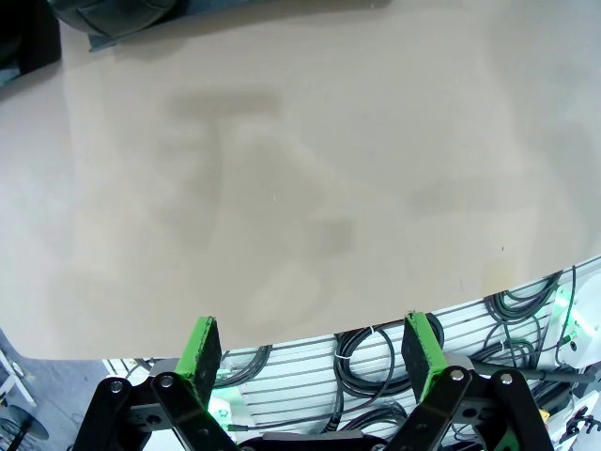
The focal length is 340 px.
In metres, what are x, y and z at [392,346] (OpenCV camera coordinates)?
(0.142, 0.183, 0.491)

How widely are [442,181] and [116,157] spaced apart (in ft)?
0.890

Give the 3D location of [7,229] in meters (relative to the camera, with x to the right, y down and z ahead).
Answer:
(-0.306, 0.002, 0.258)

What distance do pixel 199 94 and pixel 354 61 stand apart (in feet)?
0.390

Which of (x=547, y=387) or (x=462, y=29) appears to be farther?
(x=547, y=387)

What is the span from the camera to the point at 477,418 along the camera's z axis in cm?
8.5

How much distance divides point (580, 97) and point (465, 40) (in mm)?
155

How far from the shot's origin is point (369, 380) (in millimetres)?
524

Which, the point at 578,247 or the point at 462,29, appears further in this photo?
the point at 578,247

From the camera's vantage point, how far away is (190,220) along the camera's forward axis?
26.8 centimetres

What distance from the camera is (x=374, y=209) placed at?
0.273 m

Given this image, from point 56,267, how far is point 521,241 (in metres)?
0.467

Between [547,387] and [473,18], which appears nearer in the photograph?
[473,18]

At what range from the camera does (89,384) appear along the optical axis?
4.687 ft

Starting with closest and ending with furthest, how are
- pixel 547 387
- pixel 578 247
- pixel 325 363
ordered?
pixel 578 247, pixel 325 363, pixel 547 387

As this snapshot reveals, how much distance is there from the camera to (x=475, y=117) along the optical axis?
0.820 feet

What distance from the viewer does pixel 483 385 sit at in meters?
0.086

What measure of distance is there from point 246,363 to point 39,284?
31.8 cm

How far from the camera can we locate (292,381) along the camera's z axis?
515 mm

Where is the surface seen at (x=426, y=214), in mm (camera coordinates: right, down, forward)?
(108, -11, 277)

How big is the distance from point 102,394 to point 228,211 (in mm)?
197

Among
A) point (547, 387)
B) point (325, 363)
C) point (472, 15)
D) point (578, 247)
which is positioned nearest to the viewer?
point (472, 15)

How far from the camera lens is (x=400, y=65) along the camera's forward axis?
234mm
